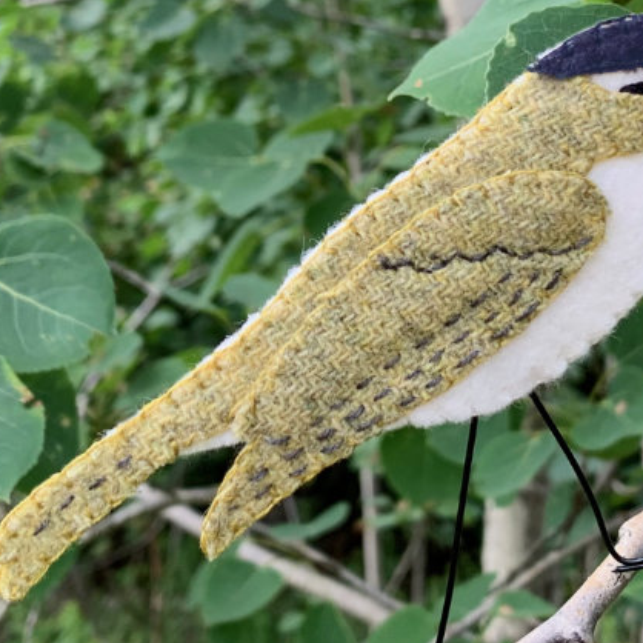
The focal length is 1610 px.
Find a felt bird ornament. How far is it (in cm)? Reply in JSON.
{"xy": [456, 273], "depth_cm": 25.4}
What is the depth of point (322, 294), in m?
0.254
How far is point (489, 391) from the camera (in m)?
0.265
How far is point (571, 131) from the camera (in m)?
0.262
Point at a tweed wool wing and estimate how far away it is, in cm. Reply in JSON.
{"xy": [405, 331], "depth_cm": 25.3}
